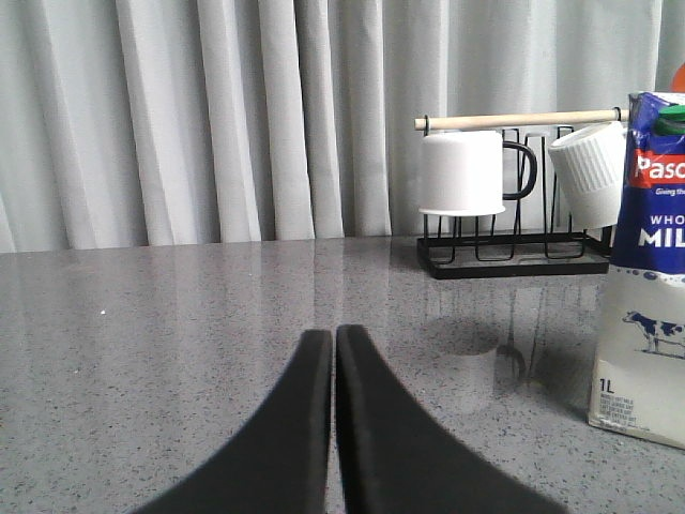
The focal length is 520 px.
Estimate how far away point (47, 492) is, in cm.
29.0
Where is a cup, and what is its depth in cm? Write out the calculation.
Pixel: (460, 177)
Edge pixels: (478, 131), (478, 214)
Span in pixels = 214 - 131 = 83 px
Physical span: about 8.7 cm
Distance from the camera = focal length * physical span / span in pixels = 520 * 8.7 / 83 = 54.5 cm
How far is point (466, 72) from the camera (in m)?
0.775
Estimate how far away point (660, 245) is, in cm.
27.9
